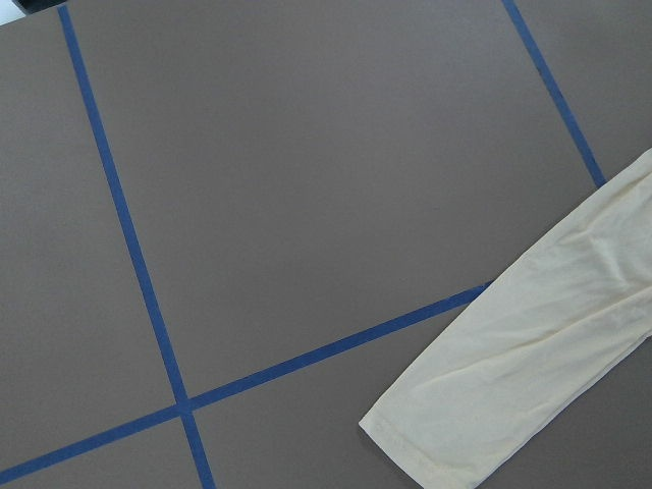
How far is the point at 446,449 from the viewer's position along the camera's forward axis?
0.375 metres

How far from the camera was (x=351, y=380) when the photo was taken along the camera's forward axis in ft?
1.275

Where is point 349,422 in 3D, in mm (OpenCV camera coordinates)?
(19, 141, 382)

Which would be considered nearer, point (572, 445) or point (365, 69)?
point (572, 445)

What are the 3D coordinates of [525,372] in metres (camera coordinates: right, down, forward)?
(0.161, 0.101, 0.384)

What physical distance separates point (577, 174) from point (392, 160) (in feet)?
0.532

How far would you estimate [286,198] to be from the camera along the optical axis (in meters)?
0.418

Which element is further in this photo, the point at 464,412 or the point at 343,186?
the point at 343,186

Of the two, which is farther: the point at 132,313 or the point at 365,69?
the point at 365,69

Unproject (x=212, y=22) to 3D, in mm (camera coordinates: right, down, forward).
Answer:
(-109, -214, 452)

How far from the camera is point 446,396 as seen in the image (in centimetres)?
38.2

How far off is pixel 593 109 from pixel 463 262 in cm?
18.7

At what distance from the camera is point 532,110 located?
42.9 cm

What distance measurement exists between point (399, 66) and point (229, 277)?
24.8 centimetres

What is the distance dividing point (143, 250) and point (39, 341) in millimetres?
114

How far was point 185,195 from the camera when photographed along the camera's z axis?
42.1 cm

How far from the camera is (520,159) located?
420 millimetres

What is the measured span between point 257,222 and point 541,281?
0.247 metres

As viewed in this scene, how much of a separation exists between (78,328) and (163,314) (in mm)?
72

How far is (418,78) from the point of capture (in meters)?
0.437

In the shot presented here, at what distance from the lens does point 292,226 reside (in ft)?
1.356
